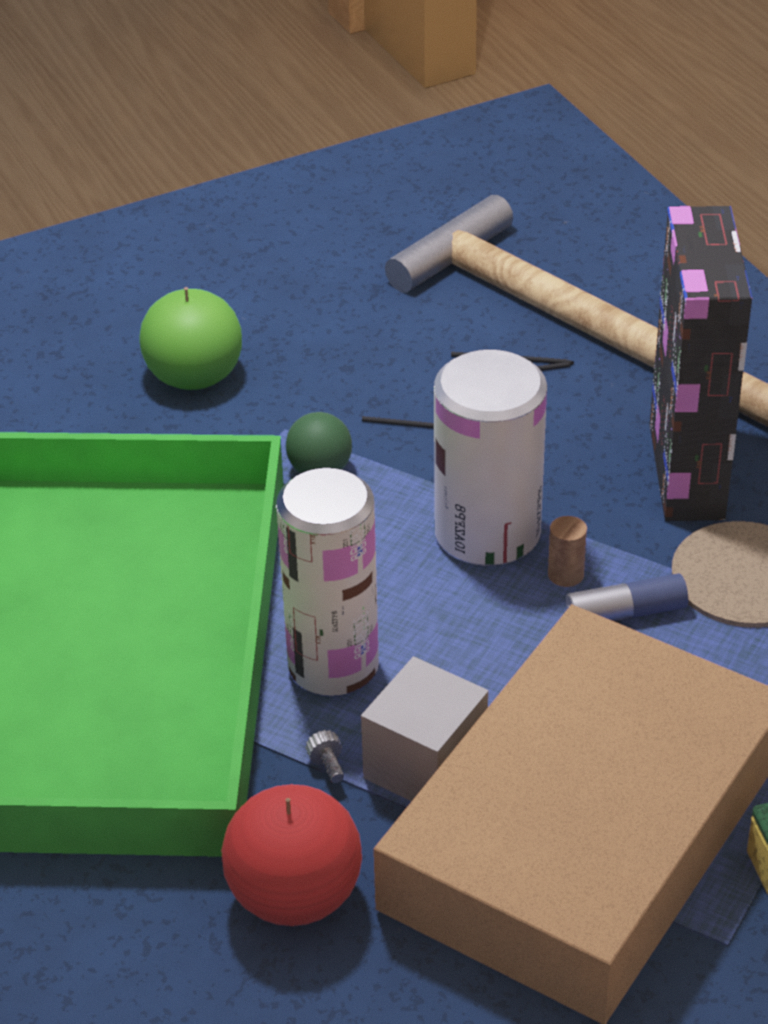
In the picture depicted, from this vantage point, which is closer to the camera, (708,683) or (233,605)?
(708,683)

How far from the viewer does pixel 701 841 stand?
1.078 meters

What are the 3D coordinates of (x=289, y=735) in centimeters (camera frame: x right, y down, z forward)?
(-5.3, 12.6, 118.9)

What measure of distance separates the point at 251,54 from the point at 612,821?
236.2cm

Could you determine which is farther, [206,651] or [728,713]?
[206,651]

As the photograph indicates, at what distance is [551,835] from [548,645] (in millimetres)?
135

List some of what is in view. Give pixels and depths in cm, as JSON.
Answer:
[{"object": "box", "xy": [699, 361], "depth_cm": 123.5}, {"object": "can", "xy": [329, 581], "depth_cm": 114.5}]

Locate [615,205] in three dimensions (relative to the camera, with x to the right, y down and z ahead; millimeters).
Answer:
(174, -231, 1585)

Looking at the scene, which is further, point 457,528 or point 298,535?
point 457,528

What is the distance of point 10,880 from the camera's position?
3.666 ft

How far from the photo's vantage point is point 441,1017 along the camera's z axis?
1.048 meters

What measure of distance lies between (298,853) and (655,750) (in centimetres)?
20.0

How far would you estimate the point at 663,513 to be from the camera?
1324 millimetres

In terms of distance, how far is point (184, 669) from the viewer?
122.5 centimetres

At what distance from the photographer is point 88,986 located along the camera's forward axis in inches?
41.97

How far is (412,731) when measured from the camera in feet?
3.678

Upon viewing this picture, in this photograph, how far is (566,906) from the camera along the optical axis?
1033 mm

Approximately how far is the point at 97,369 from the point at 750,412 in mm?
444
